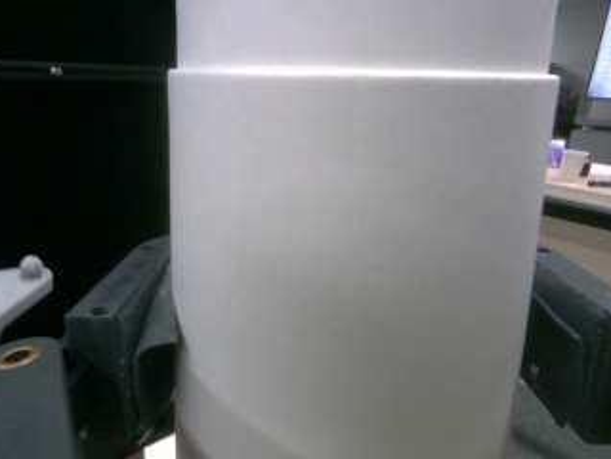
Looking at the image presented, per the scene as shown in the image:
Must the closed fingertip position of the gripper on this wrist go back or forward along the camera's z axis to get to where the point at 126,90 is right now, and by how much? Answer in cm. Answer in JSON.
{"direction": "forward", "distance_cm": 98.5}

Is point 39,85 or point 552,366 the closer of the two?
point 552,366

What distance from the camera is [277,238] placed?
2.17 inches

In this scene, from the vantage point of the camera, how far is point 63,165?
1.025 m

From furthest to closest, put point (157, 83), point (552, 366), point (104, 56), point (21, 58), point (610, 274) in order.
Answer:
point (610, 274) → point (157, 83) → point (104, 56) → point (21, 58) → point (552, 366)

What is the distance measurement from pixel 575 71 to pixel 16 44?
16.266ft

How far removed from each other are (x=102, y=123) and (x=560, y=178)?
151.6 centimetres

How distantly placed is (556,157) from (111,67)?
1.624 meters

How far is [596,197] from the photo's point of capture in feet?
4.127

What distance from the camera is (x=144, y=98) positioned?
1137 millimetres

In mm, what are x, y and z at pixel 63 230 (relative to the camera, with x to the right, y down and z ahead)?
(-623, 3, 1055)

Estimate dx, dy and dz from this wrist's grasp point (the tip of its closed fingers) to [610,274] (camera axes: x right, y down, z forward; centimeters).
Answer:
(94.5, 13.4, 119.2)

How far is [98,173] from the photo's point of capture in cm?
109.0

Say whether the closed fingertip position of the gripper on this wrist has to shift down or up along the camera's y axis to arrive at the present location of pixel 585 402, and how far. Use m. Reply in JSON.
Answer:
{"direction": "down", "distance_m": 0.023}

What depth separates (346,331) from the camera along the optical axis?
57 mm

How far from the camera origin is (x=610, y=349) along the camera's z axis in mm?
67

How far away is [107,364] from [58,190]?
1134 mm

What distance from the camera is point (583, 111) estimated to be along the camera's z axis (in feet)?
14.917

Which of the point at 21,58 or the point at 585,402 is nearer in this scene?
the point at 585,402

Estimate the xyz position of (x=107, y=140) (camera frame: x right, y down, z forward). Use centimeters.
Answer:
(-52.4, -23.5, 108.8)

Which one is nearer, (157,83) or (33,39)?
(33,39)

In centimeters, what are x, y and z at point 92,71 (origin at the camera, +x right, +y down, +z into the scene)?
(-53.0, -39.2, 102.0)

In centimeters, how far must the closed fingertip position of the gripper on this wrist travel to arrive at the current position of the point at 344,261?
5.8

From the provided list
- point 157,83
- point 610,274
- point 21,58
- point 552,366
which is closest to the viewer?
point 552,366

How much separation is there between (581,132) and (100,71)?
16.664ft

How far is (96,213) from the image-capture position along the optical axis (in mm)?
1106

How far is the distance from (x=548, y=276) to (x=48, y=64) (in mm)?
1150
